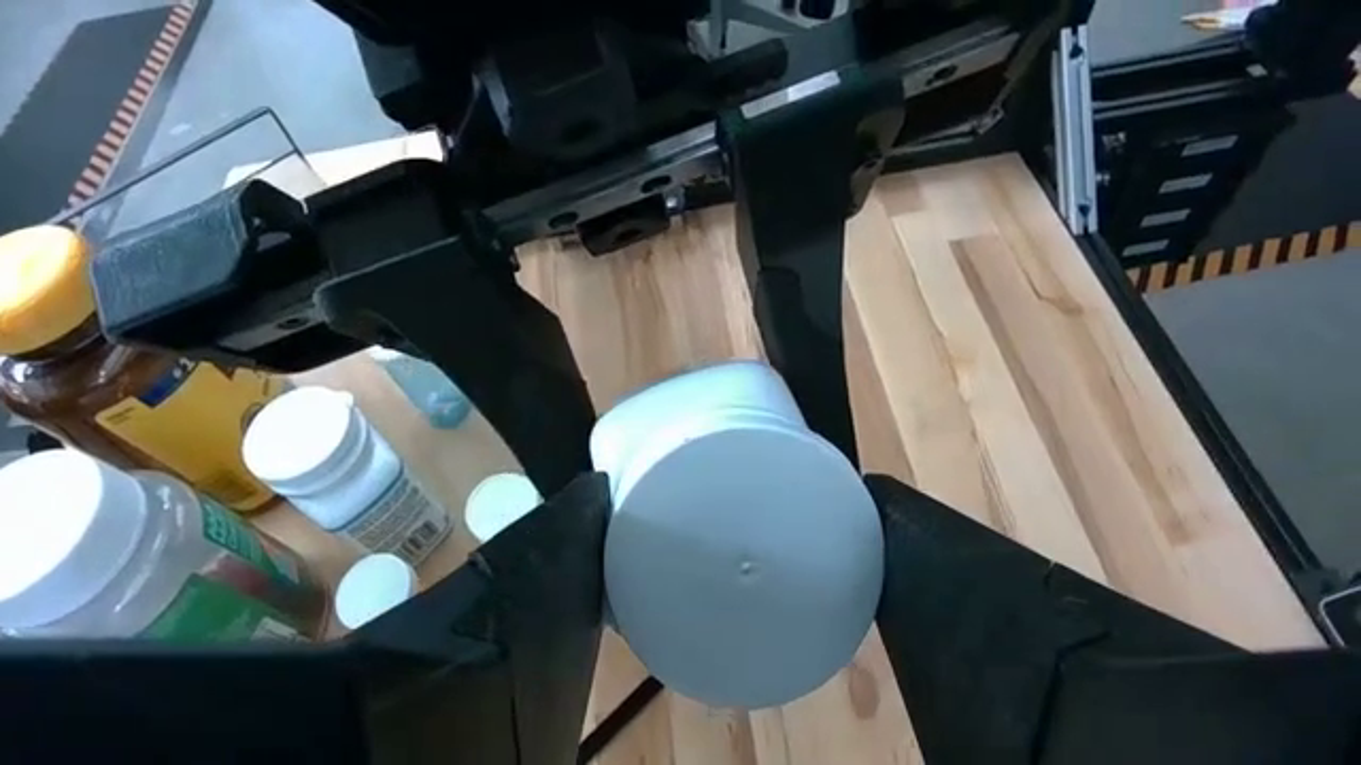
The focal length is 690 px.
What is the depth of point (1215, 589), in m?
0.390
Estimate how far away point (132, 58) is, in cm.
261.7
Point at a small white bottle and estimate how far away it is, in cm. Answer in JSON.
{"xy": [320, 455], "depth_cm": 23.4}
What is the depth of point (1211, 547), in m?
0.402
